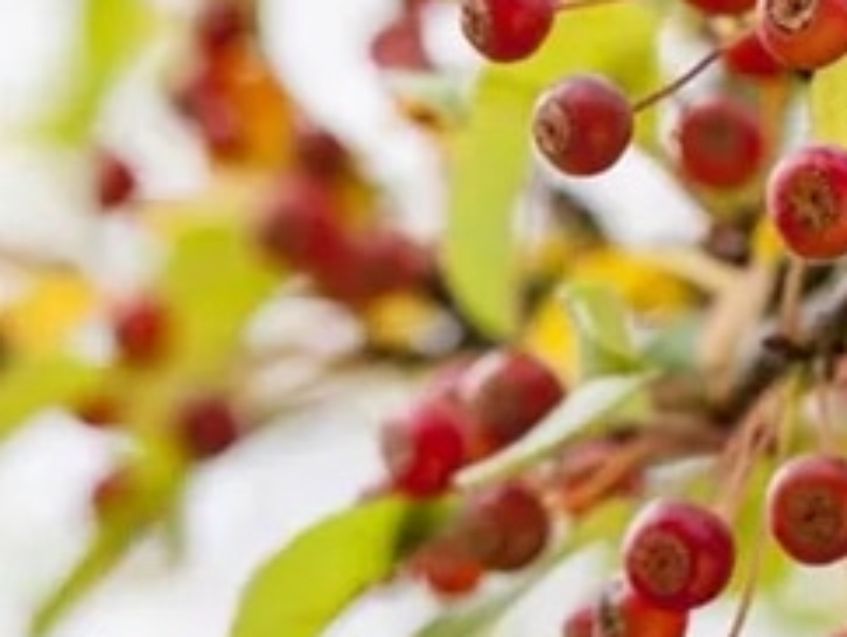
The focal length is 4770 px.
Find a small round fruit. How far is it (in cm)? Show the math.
Location: (820, 509)
Edges: (803, 561), (834, 456)
Span in the image = √((834 - 803)² + (561 - 456)²) = 109 px
Physical span ≈ 1.0 cm
Depth = focal length · physical span / span in the image = 4770 · 1.0 / 109 = 43.8 cm
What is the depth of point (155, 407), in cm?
60.3
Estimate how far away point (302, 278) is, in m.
0.60
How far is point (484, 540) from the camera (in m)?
0.47
